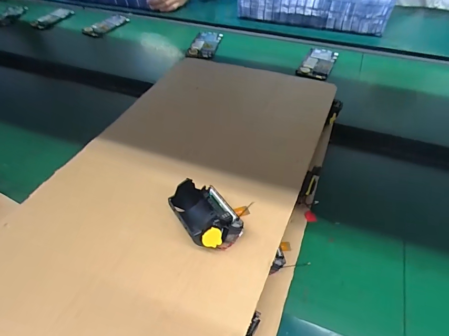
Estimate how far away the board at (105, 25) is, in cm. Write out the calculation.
Edge pixels: (85, 34), (126, 17)
Physical span ~ 11.6 cm
Span in the image = sqrt((126 - 85)**2 + (34 - 17)**2) = 44 px
Focal length ~ 300 px
Distance = focal length * physical span / span in the image = 300 * 11.6 / 44 = 79.1 cm
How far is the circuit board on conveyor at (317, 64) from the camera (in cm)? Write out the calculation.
Edge pixels: (295, 73), (338, 53)
Physical span ~ 10.4 cm
Span in the image = sqrt((338 - 295)**2 + (73 - 53)**2) = 47 px
Distance = focal length * physical span / span in the image = 300 * 10.4 / 47 = 66.4 cm
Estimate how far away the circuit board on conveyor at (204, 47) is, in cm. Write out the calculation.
Edge pixels: (186, 56), (222, 34)
Physical span ~ 10.3 cm
Span in the image = sqrt((222 - 186)**2 + (56 - 34)**2) = 42 px
Distance = focal length * physical span / span in the image = 300 * 10.3 / 42 = 73.6 cm
